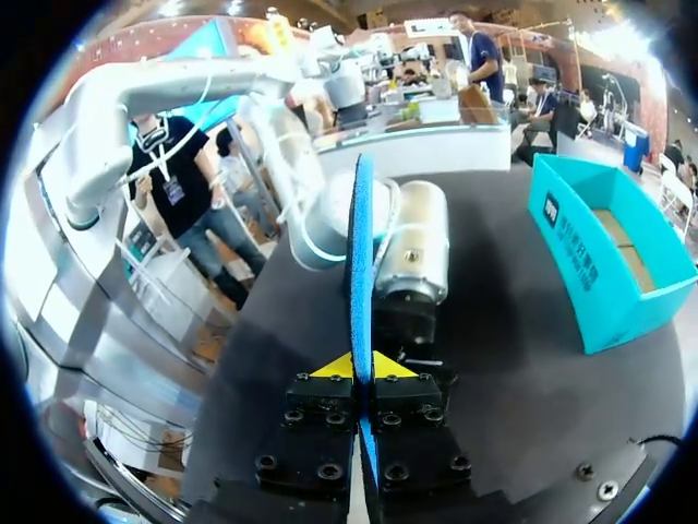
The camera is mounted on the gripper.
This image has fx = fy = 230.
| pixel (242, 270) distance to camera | 179.6 centimeters. |
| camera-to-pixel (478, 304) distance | 32.3 centimeters. |
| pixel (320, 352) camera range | 34.0 centimeters. |
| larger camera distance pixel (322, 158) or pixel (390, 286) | Pixel (322, 158). |
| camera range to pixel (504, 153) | 90.8 centimeters. |
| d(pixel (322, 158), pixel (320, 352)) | 108.8 centimeters. |
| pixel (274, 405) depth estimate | 28.8 centimeters. |
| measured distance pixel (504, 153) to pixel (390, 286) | 110.8 centimeters. |
